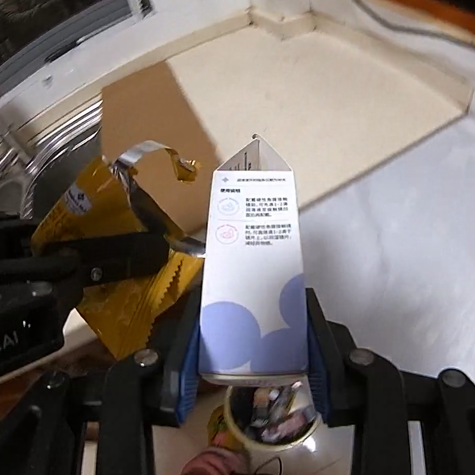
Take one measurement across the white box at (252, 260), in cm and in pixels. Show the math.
Actual size ≈ 3.4 cm
Opposite edges: (205, 260), (302, 260)
Size in pixels = 302 - 205 = 97 px
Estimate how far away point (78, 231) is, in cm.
12.6
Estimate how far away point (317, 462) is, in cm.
71.9
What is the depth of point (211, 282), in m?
0.106
